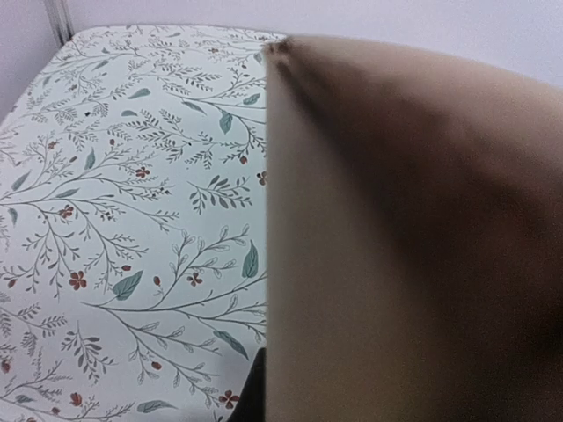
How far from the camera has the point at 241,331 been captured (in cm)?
22.6

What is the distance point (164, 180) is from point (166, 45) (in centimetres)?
27.4

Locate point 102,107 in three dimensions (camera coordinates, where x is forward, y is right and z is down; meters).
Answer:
(0.327, -0.227, -0.128)

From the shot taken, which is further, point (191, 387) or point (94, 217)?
point (94, 217)

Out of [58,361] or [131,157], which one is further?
[131,157]

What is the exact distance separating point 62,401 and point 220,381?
5.50 inches

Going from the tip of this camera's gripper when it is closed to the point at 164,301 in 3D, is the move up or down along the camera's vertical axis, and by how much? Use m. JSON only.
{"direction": "down", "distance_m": 0.025}

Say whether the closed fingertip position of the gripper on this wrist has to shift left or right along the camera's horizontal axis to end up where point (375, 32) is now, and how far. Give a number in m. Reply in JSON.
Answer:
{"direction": "right", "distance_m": 0.172}

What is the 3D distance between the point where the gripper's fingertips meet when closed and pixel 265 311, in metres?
0.147

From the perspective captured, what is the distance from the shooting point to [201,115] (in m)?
0.340

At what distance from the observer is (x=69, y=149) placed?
11.37 inches

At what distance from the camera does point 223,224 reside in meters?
0.272

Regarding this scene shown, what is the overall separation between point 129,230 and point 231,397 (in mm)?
229

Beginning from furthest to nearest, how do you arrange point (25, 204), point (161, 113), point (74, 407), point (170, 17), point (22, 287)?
1. point (170, 17)
2. point (161, 113)
3. point (25, 204)
4. point (22, 287)
5. point (74, 407)

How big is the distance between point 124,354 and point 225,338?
8.5 cm

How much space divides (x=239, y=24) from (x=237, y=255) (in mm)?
420

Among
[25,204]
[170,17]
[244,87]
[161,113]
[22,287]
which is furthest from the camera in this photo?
[170,17]

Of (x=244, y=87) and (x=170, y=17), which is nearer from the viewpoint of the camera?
(x=244, y=87)

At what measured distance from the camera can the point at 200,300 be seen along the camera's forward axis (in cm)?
23.4

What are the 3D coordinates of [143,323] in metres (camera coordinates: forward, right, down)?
(0.215, -0.110, 0.095)

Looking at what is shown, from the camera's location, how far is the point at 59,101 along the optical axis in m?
0.325

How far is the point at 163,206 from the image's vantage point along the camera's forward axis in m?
0.272

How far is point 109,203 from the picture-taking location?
0.264 metres

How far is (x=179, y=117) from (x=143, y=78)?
0.105 metres

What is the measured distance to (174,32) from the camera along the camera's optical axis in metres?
0.438

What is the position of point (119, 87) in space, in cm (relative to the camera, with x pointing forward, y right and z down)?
(35.0, -21.8, -16.3)

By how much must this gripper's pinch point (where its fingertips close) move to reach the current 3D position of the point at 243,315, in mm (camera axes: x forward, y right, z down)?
(140, -29, 36)
